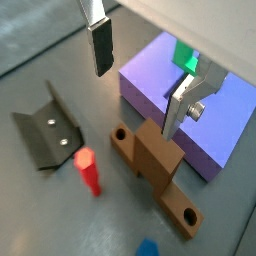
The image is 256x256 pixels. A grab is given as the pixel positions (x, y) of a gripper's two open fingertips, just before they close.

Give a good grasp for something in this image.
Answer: [[74, 181], [103, 161]]

